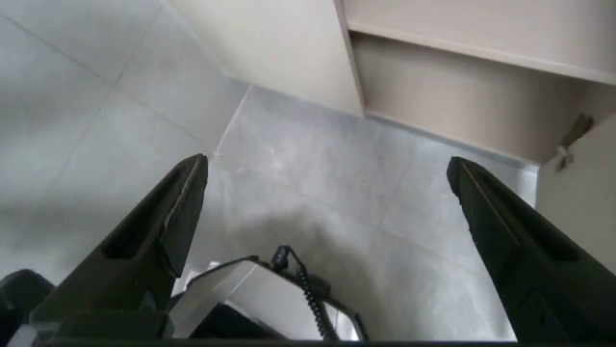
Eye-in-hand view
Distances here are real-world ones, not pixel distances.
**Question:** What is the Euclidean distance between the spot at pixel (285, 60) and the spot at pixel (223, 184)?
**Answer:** Just about 43.7 cm.

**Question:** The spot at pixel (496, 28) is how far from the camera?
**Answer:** 40.1 cm from the camera.

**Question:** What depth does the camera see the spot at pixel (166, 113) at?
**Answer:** It's 78.2 cm away.

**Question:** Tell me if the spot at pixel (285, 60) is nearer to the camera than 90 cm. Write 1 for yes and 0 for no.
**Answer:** 1

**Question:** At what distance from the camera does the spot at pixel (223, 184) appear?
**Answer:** Roughly 92.6 cm from the viewpoint.

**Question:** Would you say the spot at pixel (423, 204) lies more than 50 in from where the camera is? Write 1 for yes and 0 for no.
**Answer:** 0

